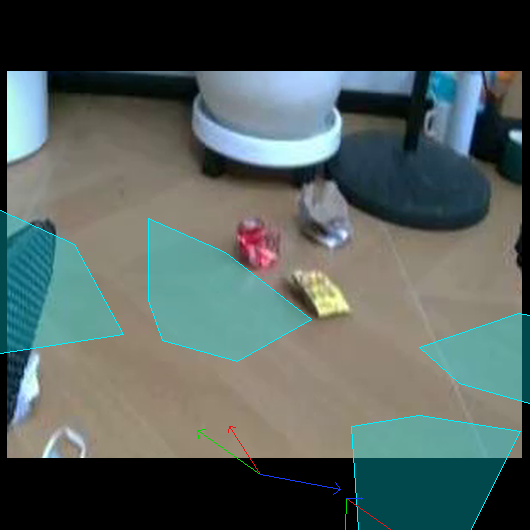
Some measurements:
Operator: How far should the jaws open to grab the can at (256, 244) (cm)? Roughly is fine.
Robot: 9
